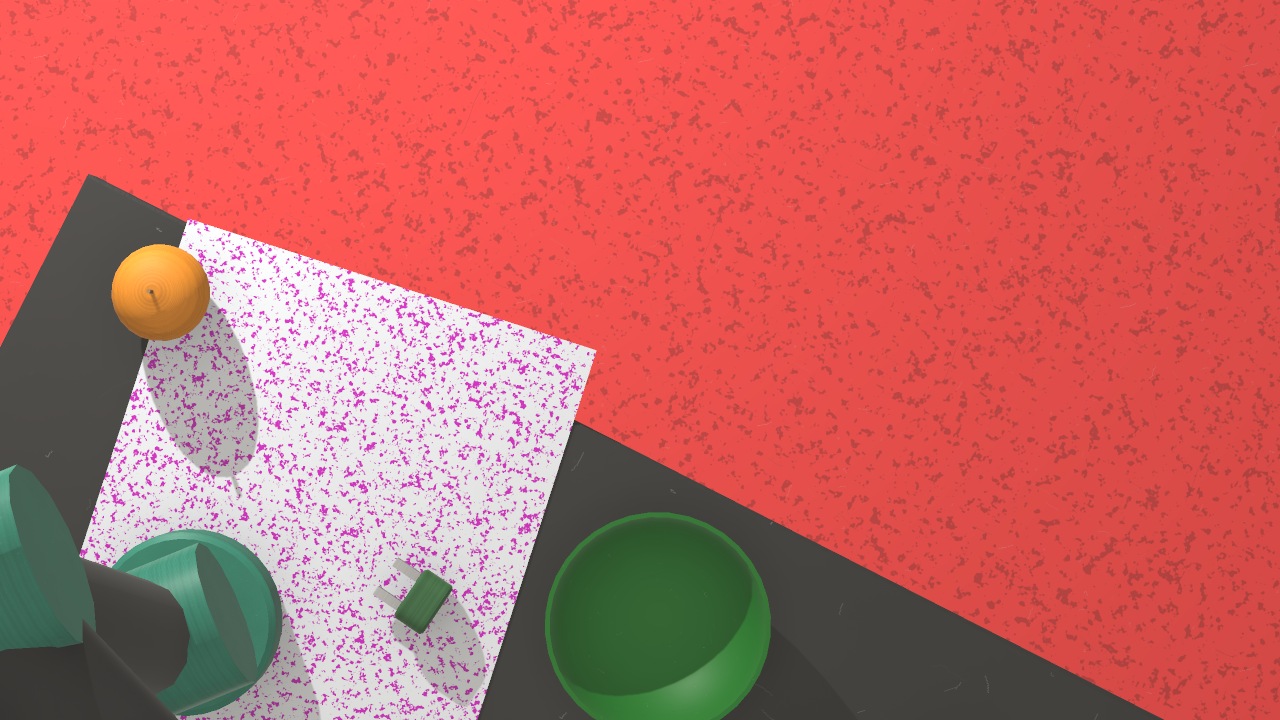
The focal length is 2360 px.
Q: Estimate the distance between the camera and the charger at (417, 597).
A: 1.50 m
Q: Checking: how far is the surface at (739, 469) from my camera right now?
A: 2.21 m
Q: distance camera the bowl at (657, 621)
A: 1.52 m
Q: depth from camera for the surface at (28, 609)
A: 1.04 m
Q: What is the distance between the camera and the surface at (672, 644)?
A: 1.52 m
